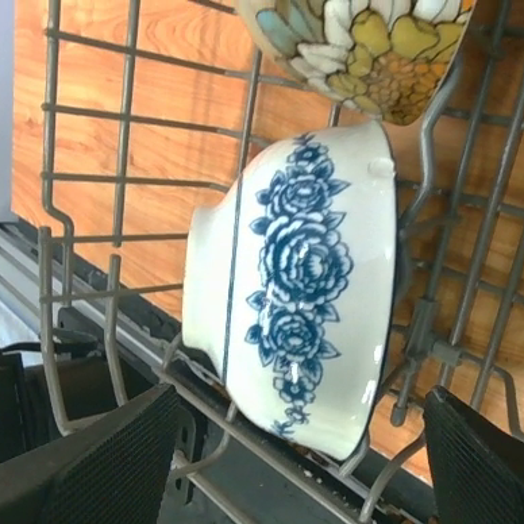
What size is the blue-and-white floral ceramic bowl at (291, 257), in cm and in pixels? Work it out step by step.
Actual size ≈ 9.3 cm
Opposite edges: (276, 434), (300, 135)
Apparent size = sqrt((300 - 276)^2 + (434 - 135)^2) = 300 px
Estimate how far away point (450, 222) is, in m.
0.22
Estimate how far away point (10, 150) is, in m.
0.59
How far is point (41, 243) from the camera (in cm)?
26.8
